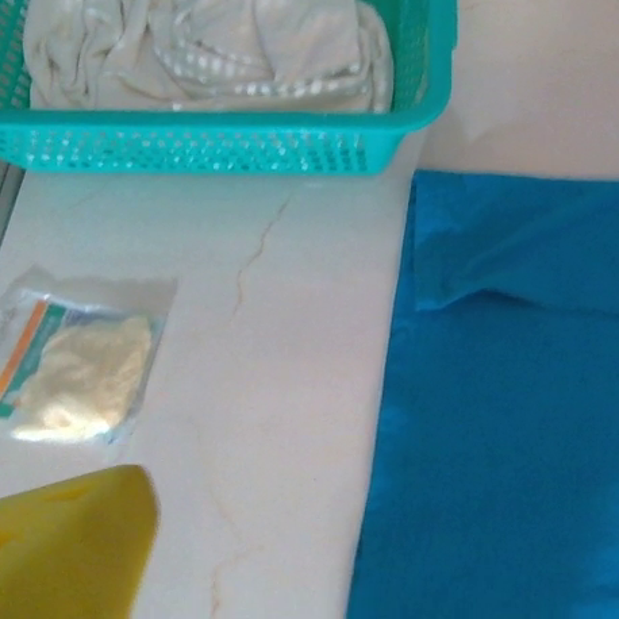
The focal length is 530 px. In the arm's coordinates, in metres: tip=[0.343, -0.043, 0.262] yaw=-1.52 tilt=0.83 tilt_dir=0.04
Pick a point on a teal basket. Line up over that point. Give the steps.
Teal basket: pixel (197, 146)
Where the gripper would land: (391, 503)
Error right in the image ≈ -0.123 m
Error up in the image ≈ 0.214 m
Image right, in the arm's axes = (cos(yaw), sin(yaw)) = (cos(-1.52), sin(-1.52)) = (0.051, -0.999)
Image up, in the arm's axes = (-sin(yaw), cos(yaw)) = (0.999, 0.051)
Move = error right * image right + error up * image up = -0.123 * (0.051, -0.999) + 0.214 * (0.999, 0.051) = (0.208, 0.134) m
New position = tip + move = (0.343, -0.043) + (0.208, 0.134) = (0.551, 0.091) m
Distance to move = sqrt(0.208^2 + 0.134^2) = 0.247 m
Lined up to begin with (within 0.02 m)? 0.247 >= 0.02, so no
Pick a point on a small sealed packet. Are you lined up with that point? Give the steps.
Small sealed packet: pixel (69, 362)
Where the gripper would land: (391, 503)
Error right in the image ≈ -0.211 m
Error up in the image ≈ 0.086 m
Image right, in the arm's axes = (cos(yaw), sin(yaw)) = (cos(-1.52), sin(-1.52)) = (0.051, -0.999)
Image up, in the arm's axes = (-sin(yaw), cos(yaw)) = (0.999, 0.051)
Move = error right * image right + error up * image up = -0.211 * (0.051, -0.999) + 0.086 * (0.999, 0.051) = (0.075, 0.215) m
New position = tip + move = (0.343, -0.043) + (0.075, 0.215) = (0.418, 0.172) m
Distance to move = sqrt(0.075^2 + 0.215^2) = 0.228 m
Lined up (within 0.02 m)? 0.228 >= 0.02, so no
